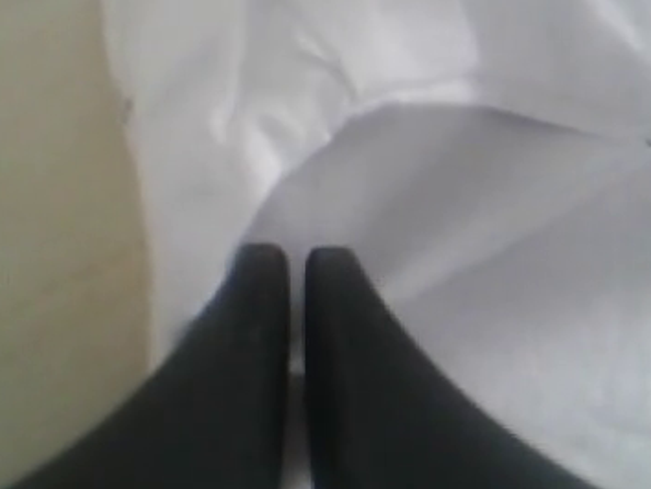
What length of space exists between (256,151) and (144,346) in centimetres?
3.1

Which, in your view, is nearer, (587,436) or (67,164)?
(67,164)

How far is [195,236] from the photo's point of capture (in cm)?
12.5

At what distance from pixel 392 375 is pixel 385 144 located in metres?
0.052

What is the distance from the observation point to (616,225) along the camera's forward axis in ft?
0.502

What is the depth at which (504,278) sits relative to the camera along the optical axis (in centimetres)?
14.6

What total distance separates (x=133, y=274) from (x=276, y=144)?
0.089 feet

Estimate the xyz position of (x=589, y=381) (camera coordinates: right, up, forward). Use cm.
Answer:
(4.3, -2.2, 15.2)

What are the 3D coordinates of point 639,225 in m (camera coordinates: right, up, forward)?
(0.053, 0.003, 0.154)

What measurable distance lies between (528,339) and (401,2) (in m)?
0.057

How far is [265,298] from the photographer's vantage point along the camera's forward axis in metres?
0.114

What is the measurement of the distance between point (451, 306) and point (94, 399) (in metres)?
0.055

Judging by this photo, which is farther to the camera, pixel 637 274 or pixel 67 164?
pixel 637 274

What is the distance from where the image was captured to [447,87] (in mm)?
139

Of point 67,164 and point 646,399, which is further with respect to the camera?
point 646,399

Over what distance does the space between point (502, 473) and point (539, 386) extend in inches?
3.05

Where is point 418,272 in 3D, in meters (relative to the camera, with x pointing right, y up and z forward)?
(0.014, -0.004, 0.140)

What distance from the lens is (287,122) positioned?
0.129m

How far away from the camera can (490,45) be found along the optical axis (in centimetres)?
14.2

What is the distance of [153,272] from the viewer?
0.408 ft

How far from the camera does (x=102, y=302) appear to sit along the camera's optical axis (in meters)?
0.122
